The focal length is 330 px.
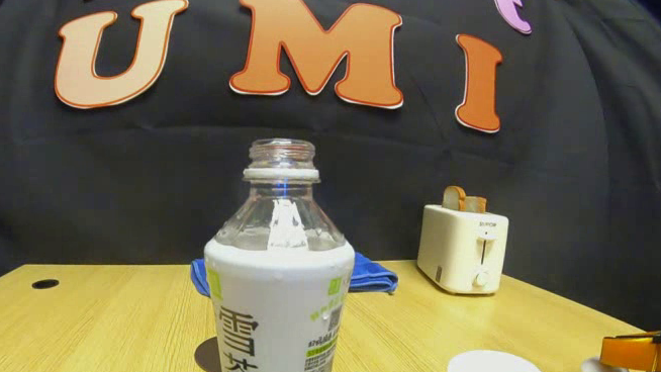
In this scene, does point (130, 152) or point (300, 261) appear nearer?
point (300, 261)

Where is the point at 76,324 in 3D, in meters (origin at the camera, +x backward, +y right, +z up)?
(-0.285, -0.328, -0.188)

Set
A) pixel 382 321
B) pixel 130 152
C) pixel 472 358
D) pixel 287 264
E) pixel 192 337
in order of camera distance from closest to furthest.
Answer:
pixel 287 264 < pixel 472 358 < pixel 192 337 < pixel 382 321 < pixel 130 152

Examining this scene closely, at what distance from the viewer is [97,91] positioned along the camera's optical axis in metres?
0.51

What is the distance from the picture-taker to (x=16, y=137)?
1.473ft

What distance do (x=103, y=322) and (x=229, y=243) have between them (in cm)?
36.1

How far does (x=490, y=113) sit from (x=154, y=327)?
33.18 inches

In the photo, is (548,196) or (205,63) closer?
(205,63)

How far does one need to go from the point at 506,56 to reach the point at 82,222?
1.16 metres

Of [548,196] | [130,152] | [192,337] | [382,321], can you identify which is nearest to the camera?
[192,337]

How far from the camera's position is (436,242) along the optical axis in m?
0.60

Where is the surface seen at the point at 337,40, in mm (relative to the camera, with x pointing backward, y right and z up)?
(-611, 27, 344)

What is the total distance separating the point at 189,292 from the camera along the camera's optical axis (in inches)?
17.75

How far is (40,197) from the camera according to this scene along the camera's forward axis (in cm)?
47.2

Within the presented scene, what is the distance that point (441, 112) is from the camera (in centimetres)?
67.6

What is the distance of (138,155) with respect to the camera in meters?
0.54

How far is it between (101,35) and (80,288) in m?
0.60

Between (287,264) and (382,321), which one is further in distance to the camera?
(382,321)

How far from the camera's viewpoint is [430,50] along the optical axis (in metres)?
0.67

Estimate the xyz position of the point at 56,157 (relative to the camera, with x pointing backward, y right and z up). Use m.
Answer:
(-0.486, -0.541, 0.107)

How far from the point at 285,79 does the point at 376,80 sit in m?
0.18

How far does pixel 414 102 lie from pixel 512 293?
1.543ft

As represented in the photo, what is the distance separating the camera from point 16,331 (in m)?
0.22
